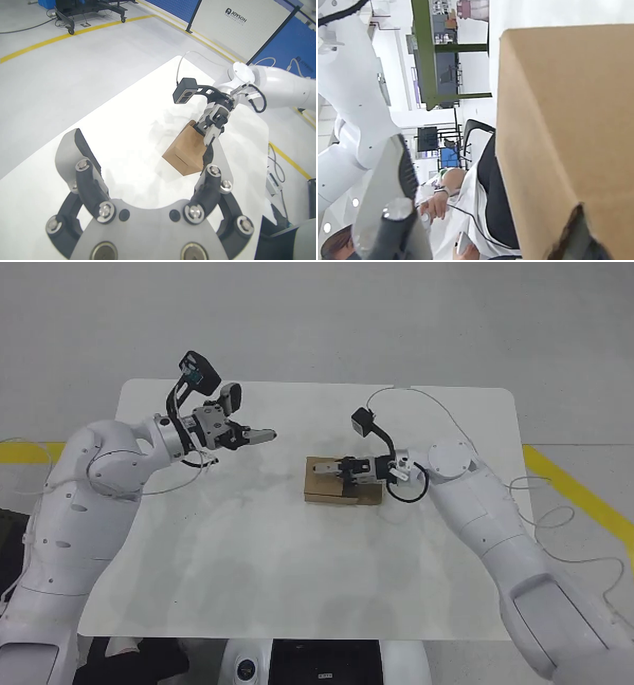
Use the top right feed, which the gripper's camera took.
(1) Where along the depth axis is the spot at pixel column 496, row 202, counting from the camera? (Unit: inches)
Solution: 35.1 in.
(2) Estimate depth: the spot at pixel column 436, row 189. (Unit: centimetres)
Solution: 112.6 cm.
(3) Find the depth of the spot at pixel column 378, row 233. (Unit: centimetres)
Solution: 8.8 cm.
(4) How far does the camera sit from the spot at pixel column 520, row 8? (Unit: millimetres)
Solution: 351 mm.
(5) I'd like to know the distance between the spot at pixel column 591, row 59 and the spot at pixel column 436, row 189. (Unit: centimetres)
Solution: 107.7 cm.
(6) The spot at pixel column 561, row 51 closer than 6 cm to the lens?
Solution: Nope.
